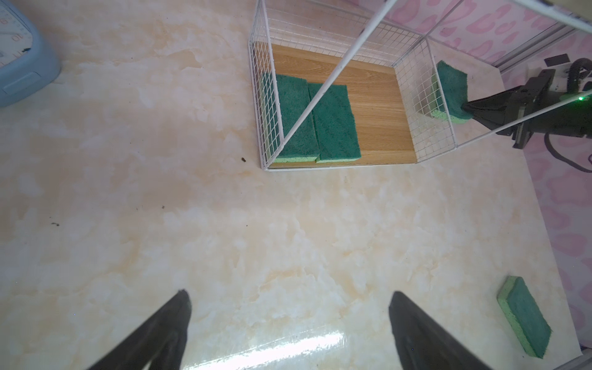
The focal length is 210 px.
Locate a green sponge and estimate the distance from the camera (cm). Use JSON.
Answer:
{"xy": [450, 89], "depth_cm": 40.4}

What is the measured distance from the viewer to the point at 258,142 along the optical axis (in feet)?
0.966

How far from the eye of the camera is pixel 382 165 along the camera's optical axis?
0.369 meters

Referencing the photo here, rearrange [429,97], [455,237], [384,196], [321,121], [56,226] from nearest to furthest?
[56,226]
[321,121]
[384,196]
[455,237]
[429,97]

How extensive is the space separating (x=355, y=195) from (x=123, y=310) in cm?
31.5

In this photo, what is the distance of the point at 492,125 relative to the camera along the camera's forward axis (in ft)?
1.194

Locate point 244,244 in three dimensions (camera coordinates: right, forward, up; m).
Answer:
(-0.056, 0.259, -0.070)

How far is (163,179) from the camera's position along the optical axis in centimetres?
24.2

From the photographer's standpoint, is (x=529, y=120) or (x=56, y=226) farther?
(x=529, y=120)

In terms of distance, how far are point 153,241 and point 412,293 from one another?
377 millimetres

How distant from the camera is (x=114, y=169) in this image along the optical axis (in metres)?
0.227

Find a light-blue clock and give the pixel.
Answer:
(19, 54)

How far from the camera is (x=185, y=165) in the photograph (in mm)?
254

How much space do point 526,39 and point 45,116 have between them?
1.019 metres

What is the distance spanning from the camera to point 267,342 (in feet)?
0.799

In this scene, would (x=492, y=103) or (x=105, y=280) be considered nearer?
(x=105, y=280)

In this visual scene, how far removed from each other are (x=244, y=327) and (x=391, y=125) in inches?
14.74

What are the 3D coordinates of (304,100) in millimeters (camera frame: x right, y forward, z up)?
(20, 297, 111)

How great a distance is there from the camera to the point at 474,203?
0.441m
